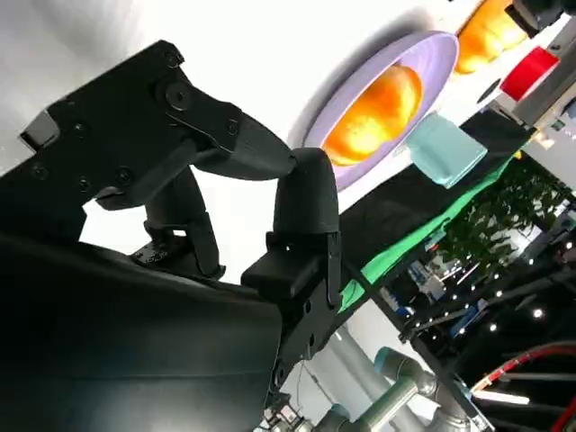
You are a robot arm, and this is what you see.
Operator: How far is it from the surface at (493,327) over to the surface at (532,196), in feet?
Robot: 7.1ft
Operator: Depth of the surface at (357,30) from the viewer, in feet?
Robot: 0.8ft
Operator: Is the surface at (493,327) farther from the camera than the surface at (364,385), or is it the other way around?
Robot: the surface at (493,327)
Operator: Is the surface at (532,196) more distant from the camera than 6ft? Reply YES or NO.
Robot: YES
Operator: Under 9ft from the camera, the surface at (392,390)? Reply YES or NO.
Robot: YES
Operator: Tell me how far into the scene the surface at (525,386) sits, measured from the camera. Use feet.
Robot: 14.8ft
Operator: I want to know how far the surface at (401,157) is from the camera. Use feet.
Robot: 2.0ft
Operator: How far is the surface at (392,390) away from the surface at (364,385), in feet?
Robot: 1.9ft
